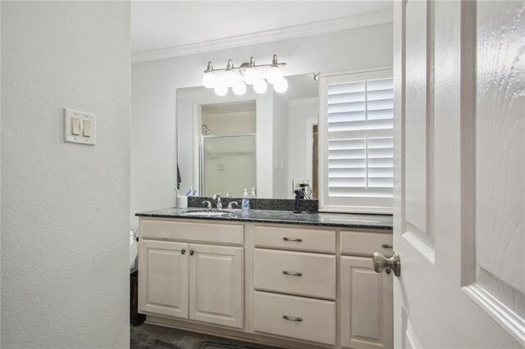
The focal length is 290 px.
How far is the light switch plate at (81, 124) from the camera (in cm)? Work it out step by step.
Edges: (79, 111), (79, 143)
Real span ≈ 10.6 cm
Span in pixels = 143 - 111 = 32 px
Distance from the camera = focal length * real span / span in pixels = 290 * 10.6 / 32 = 96.1 cm
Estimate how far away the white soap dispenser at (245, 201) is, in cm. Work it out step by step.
Edges: (246, 188), (245, 211)
Real span ≈ 19.4 cm
Span in pixels = sqrt((246 - 245)^2 + (211 - 188)^2) = 23 px
Distance from the camera = focal length * real span / span in pixels = 290 * 19.4 / 23 = 244.6 cm
